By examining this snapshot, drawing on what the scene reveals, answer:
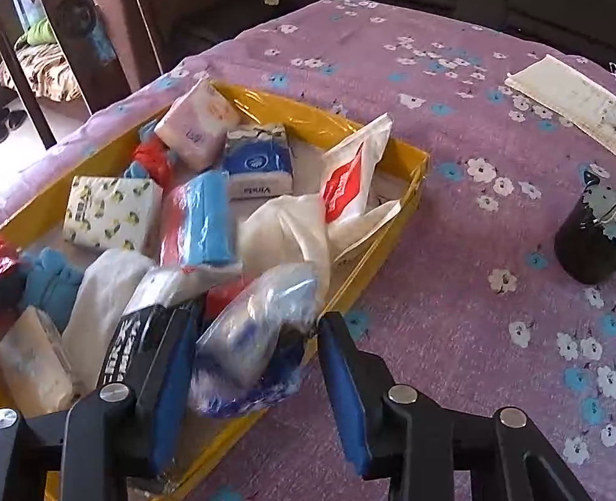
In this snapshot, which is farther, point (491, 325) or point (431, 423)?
point (491, 325)

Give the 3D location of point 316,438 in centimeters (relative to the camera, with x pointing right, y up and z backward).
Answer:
(0.7, -10.1, -18.7)

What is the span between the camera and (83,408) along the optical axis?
0.219ft

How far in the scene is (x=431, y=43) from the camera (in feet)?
1.666

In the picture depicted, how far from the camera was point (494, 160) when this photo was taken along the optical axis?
322 mm

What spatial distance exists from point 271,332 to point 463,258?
7.52 inches

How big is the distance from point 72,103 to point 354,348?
2062 mm

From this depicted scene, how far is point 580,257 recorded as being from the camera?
0.235 meters

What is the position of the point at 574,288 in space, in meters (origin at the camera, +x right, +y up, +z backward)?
(0.206, -0.033, -0.239)

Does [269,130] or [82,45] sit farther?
[82,45]

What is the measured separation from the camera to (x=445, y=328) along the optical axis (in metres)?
0.227

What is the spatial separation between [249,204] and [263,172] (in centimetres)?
2.7

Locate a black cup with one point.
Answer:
(597, 230)

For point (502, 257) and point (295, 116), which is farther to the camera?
point (295, 116)

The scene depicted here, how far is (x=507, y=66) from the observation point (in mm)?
465

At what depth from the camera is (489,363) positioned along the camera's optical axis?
0.692 ft

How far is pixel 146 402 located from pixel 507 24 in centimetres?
153.7

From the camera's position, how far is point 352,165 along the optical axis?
26.1 centimetres
